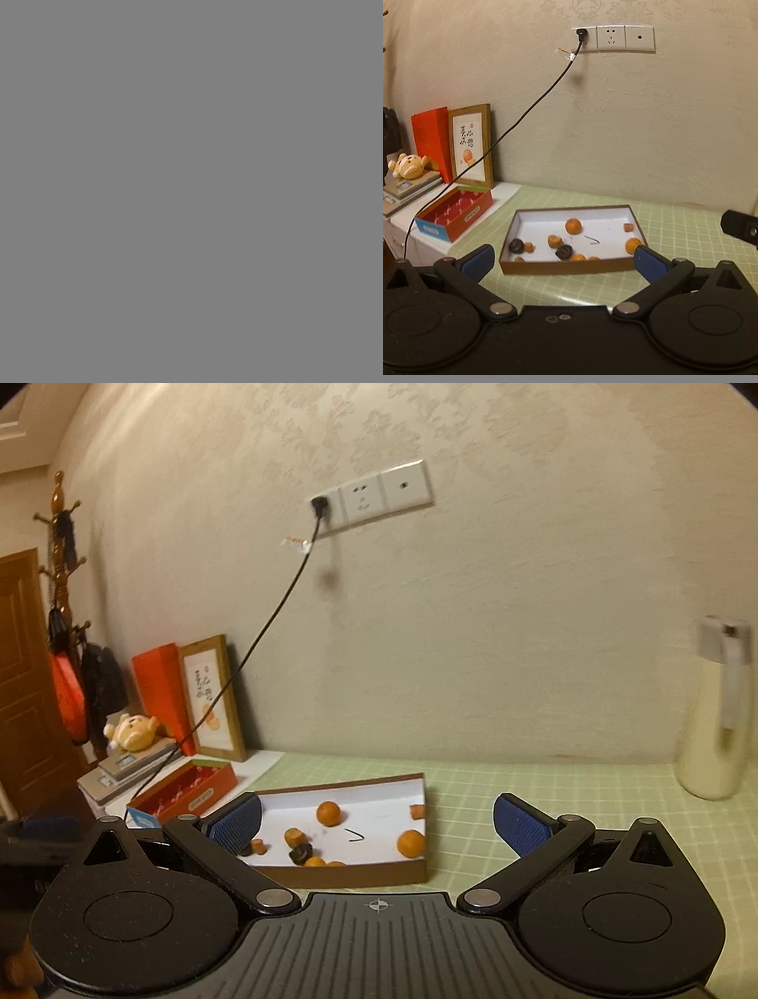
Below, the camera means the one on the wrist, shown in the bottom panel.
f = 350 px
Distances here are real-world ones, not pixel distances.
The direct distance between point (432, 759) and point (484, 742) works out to 12 centimeters.
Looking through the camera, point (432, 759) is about 74 centimeters away.
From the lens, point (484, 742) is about 67 centimeters away.
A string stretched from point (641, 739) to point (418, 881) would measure 47 centimeters.
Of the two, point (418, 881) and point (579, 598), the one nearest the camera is point (418, 881).
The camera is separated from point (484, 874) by 41 centimeters.
